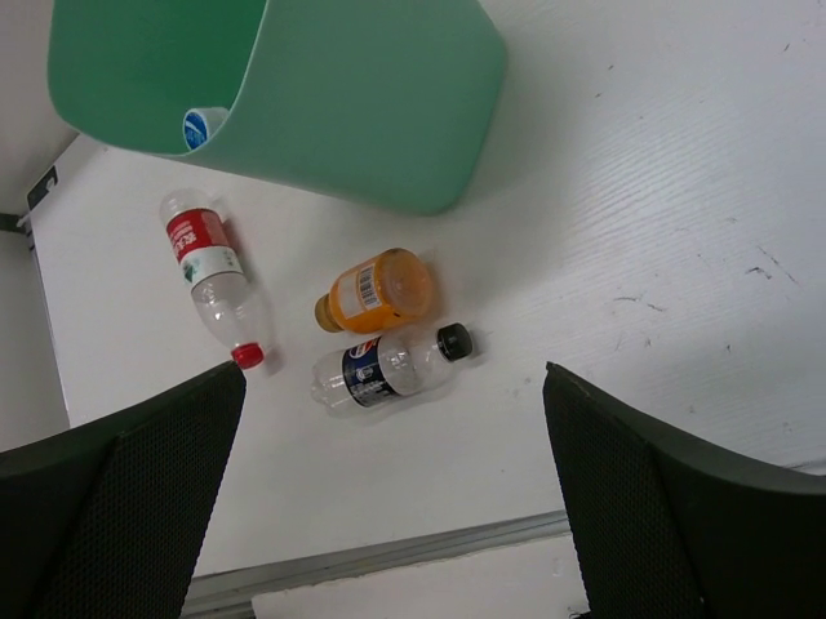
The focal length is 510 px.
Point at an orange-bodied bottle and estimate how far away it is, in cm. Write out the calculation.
Pixel: (385, 293)
Edges: (357, 265), (389, 328)
Size in the image = sqrt((389 - 357)^2 + (328 - 265)^2) = 71 px
Real size: about 6.1 cm
Distance from the camera = focal length * real size / size in the image = 510 * 6.1 / 71 = 43.8 cm
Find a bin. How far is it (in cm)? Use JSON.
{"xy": [356, 99], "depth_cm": 28.8}
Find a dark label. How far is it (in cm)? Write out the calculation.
Pixel: (363, 373)
Edges: (357, 345), (376, 404)
Size in the image = sqrt((376 - 357)^2 + (404 - 345)^2) = 62 px
Real size: about 5.5 cm
Distance from the camera = focal length * real size / size in the image = 510 * 5.5 / 62 = 45.2 cm
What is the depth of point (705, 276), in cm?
35.4
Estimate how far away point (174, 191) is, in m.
0.61
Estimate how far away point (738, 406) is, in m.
0.34
